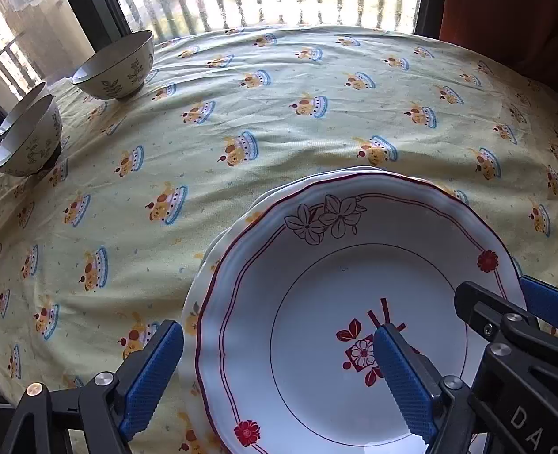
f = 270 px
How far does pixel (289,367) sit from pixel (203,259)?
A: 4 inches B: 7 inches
A
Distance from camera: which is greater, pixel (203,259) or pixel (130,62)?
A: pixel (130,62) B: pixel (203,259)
A
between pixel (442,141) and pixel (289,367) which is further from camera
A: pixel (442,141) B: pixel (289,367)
A
